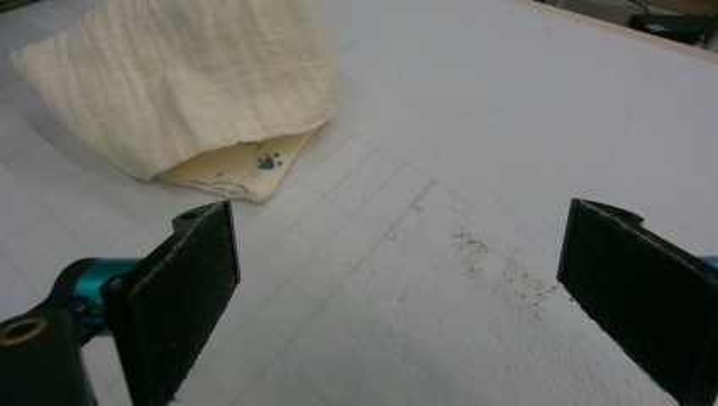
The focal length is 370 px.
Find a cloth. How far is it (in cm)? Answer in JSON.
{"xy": [185, 76], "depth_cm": 18.8}
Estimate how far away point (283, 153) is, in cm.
21.2
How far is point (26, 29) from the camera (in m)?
0.301
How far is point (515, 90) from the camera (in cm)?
26.4
